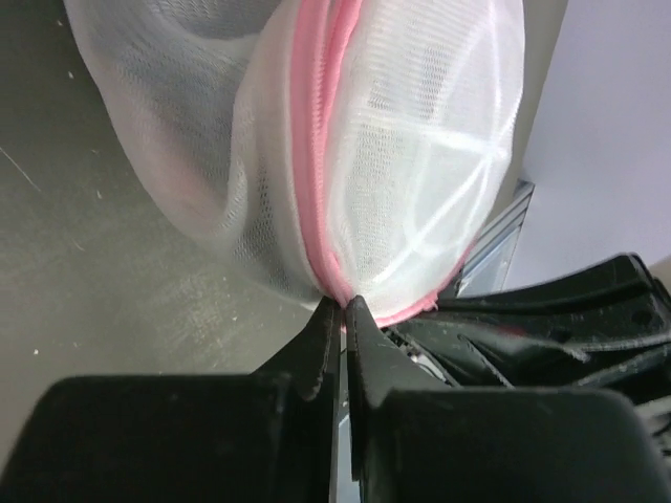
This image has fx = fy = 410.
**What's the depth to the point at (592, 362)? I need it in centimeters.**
18.9cm

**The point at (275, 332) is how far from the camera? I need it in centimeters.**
31.3cm

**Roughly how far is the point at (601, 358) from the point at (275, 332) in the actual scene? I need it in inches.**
8.3in

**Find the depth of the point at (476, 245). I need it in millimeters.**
576mm

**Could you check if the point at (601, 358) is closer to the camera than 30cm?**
yes

